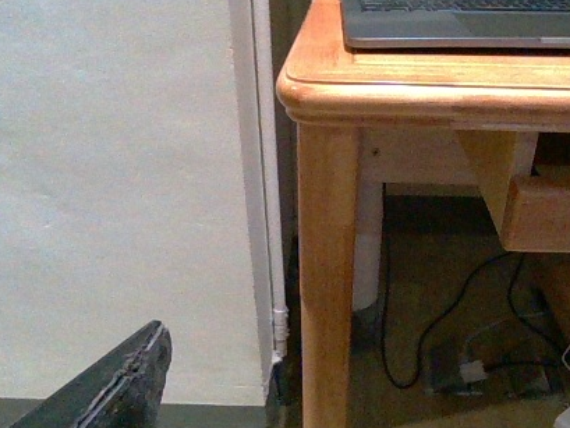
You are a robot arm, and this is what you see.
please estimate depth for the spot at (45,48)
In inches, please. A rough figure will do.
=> 25 in
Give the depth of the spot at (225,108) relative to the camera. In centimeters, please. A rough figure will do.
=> 65 cm
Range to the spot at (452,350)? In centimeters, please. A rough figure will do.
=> 114 cm
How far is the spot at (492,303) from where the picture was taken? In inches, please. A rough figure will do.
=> 50 in
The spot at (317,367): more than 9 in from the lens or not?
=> yep
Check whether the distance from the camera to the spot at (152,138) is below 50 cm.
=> nope
